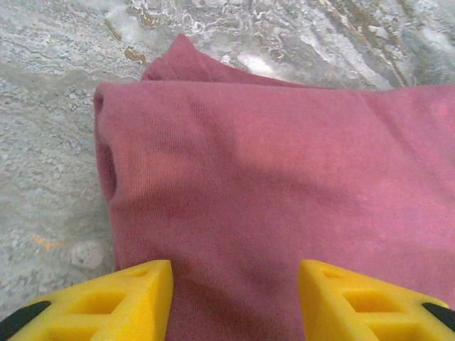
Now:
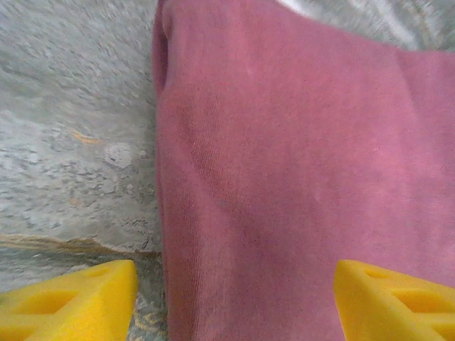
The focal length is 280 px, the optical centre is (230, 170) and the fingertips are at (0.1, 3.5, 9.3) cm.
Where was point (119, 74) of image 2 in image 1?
[83, 166]
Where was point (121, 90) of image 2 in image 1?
[87, 183]
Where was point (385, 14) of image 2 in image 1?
[358, 64]
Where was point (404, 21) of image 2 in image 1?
[377, 68]
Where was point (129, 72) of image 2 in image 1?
[94, 162]
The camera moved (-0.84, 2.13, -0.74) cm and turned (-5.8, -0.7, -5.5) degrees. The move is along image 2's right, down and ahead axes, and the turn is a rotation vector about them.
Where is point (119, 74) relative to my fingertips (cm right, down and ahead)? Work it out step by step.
In image 1: (83, 166)
Lens distortion: small
With the camera's turn undone = (83, 166) rotated by (5.8, 0.7, 5.5) degrees = (88, 124)
Parallax in y = 124 − 74 = 50 px
Pixels from centre = 124 − 170 = -46 px
Depth = (focal length × move down − pixels from centre × move ahead) ÷ parallax = (280 × 2.13 − (-46) × (-0.74)) ÷ 50 = (596.4 − 34.04) ÷ 50 = 562.36 ÷ 50 = 11.2 cm
Right of the camera = (x − centre x) × depth ÷ focal length = (119 − 230) × 11.2 ÷ 280 = -4.4 cm
Down from the camera = (y − centre y) × depth ÷ focal length = (74 − 170) × 11.2 ÷ 280 = -3.8 cm
Offset = (right, down, depth) − fingertips = (-4.4, -3.8, 11.2) − (0.1, 3.5, 9.3) = (-4.5, -7.3, 1.9) cm
Would closing now pinch that exact spot? no
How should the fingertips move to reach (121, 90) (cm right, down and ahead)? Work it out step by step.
In image 1: (87, 183)
Lens distortion: small
With the camera's turn undone = (87, 183) rotated by (5.8, 0.7, 5.5) degrees = (92, 141)
Parallax in y = 141 − 90 = 51 px
Pixels from centre = 141 − 170 = -29 px
Depth = (focal length × move down − pixels from centre × move ahead) ÷ parallax = (280 × 2.13 − (-29) × (-0.74)) ÷ 51 = (596.4 − 21.46) ÷ 51 = 574.94 ÷ 51 = 11.3 cm
Right of the camera = (x − centre x) × depth ÷ focal length = (121 − 230) × 11.3 ÷ 280 = -4.4 cm
Down from the camera = (y − centre y) × depth ÷ focal length = (90 − 170) × 11.3 ÷ 280 = -3.2 cm
Offset = (right, down, depth) − fingertips = (-4.4, -3.2, 11.3) − (0.1, 3.5, 9.3) = (-4.5, -6.7, 2.0) cm
Would closing now pinch that exact spot? no
